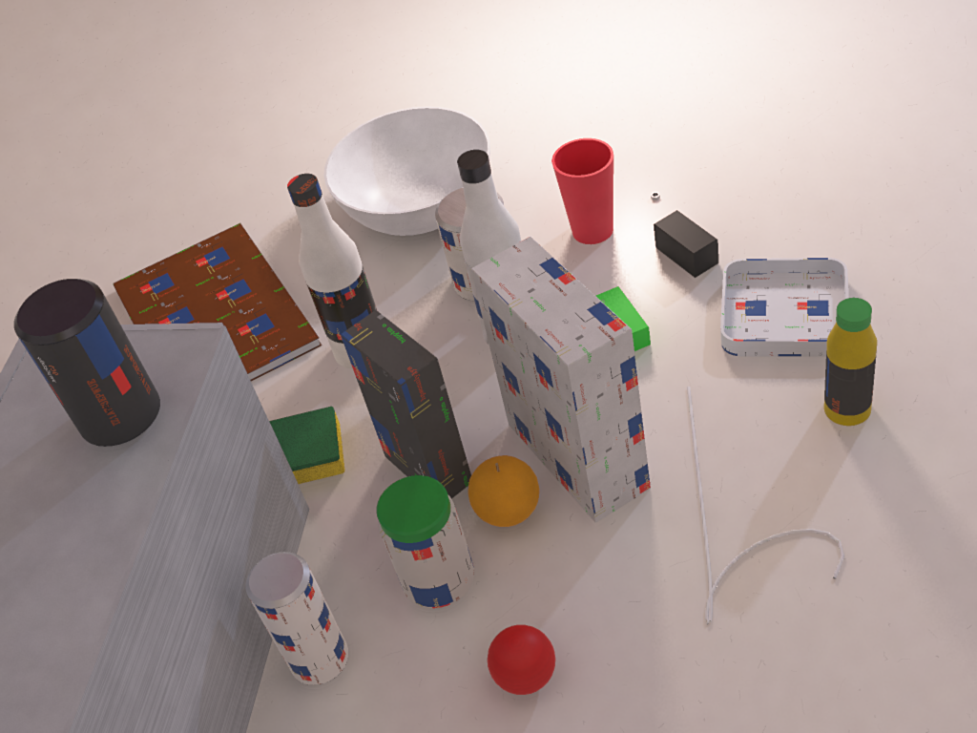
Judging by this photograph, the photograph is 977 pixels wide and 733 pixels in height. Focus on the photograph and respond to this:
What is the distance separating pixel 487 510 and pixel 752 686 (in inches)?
10.87

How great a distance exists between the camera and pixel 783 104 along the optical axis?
4.948 ft

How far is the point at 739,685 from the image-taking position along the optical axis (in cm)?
100.5

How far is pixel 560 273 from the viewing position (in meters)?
1.055

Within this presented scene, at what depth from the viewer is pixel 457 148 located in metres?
1.501

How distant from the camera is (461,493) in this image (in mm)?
1186

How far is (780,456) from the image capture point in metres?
1.153

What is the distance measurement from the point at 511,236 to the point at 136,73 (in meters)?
0.864

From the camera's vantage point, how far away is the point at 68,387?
89.4 cm

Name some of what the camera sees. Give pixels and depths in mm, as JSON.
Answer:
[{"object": "box", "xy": [565, 376], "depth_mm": 999}, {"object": "bottle", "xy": [850, 364], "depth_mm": 1101}]

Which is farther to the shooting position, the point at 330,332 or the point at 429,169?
the point at 429,169

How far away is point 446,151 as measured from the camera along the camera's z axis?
1511 mm

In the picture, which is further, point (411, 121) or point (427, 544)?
point (411, 121)

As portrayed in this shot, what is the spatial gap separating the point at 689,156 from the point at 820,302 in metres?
0.290

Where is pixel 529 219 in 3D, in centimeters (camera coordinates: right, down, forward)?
(4.7, -17.1, 144.2)

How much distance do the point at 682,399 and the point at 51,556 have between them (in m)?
0.615

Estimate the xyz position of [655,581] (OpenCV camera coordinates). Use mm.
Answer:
(147, 189, 1084)

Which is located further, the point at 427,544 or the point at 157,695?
the point at 427,544
